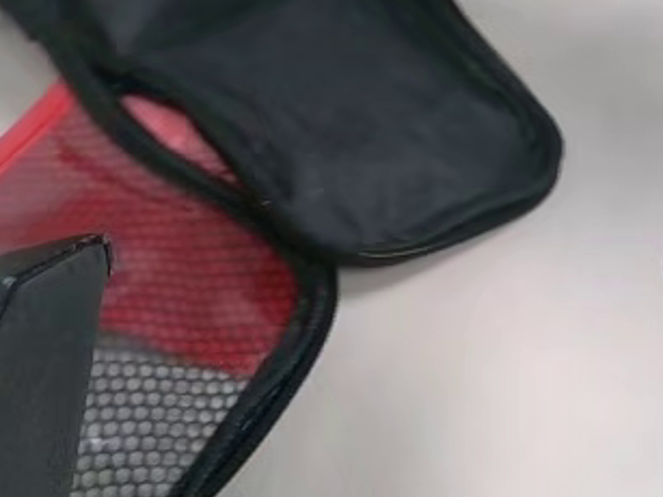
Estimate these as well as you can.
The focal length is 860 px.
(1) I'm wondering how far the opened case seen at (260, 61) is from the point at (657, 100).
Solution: roughly 14.7 centimetres
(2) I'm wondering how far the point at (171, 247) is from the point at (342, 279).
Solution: roughly 5.1 centimetres
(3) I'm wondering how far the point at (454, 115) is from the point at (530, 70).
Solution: roughly 4.5 centimetres
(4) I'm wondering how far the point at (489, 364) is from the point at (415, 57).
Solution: roughly 13.1 centimetres
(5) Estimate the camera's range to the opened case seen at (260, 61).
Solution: The opened case seen at (260, 61) sits about 30.1 centimetres away.
